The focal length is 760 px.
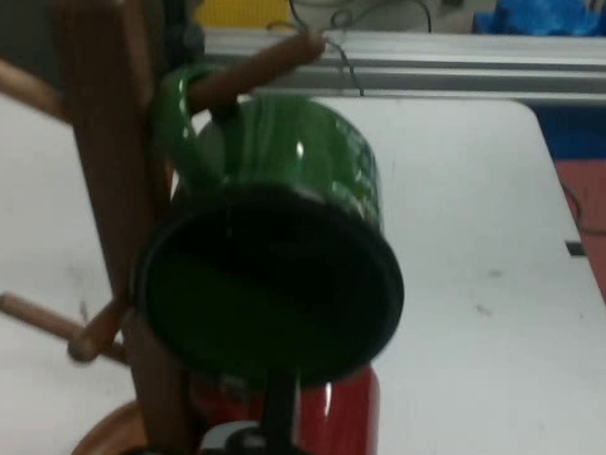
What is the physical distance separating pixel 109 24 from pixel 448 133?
52.8 centimetres

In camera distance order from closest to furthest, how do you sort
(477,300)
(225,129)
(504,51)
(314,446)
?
(225,129) → (314,446) → (477,300) → (504,51)

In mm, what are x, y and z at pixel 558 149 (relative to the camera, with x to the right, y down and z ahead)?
(370, -113, 1097)

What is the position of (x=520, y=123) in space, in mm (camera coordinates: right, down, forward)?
(208, -100, 725)

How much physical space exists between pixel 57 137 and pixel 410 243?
0.333 metres

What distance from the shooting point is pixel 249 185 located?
0.237 meters

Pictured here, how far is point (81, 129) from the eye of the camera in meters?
0.245

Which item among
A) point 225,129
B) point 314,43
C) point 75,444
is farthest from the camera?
point 75,444

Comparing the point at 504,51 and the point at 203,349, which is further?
the point at 504,51

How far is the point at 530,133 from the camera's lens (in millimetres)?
714

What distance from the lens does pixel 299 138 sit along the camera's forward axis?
0.261 metres

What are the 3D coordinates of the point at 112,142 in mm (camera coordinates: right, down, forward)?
(-60, -27, 248)

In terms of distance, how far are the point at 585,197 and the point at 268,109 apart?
3.309ft

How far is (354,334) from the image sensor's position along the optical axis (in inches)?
10.82

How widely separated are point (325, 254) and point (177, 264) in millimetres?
59

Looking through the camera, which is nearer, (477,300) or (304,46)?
(304,46)

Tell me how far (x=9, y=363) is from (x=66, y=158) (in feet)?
0.719

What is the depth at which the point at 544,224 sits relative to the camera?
620 millimetres

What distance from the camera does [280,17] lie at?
98.9 cm

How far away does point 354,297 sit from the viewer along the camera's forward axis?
0.928 ft

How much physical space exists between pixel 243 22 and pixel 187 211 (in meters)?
0.798

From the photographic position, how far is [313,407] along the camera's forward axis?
33.7 centimetres
